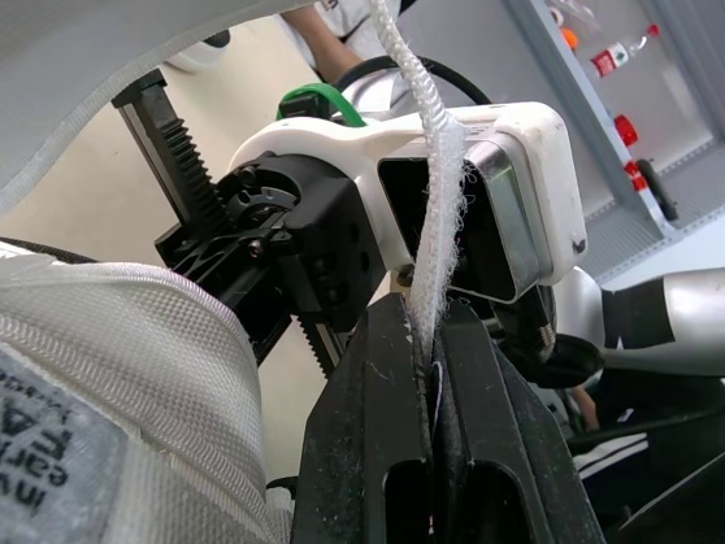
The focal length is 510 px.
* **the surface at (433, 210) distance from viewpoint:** 9 centimeters.
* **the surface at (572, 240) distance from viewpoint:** 12 centimeters.
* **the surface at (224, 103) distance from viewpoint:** 33 centimeters.
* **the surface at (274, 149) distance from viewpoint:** 16 centimeters.
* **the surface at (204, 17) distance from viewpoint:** 9 centimeters.
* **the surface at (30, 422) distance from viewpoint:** 7 centimeters.
